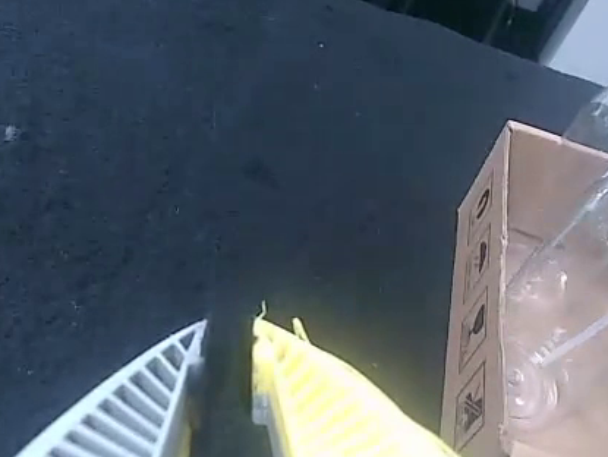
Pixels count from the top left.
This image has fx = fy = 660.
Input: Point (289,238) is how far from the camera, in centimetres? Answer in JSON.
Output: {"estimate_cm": 27.4}
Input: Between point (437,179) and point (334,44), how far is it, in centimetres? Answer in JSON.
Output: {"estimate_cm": 11.2}
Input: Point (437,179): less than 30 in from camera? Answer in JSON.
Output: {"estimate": true}
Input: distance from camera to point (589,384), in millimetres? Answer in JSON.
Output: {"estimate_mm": 233}
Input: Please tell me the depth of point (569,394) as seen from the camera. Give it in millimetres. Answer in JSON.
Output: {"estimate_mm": 237}
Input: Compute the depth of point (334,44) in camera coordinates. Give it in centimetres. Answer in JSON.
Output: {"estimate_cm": 38.3}
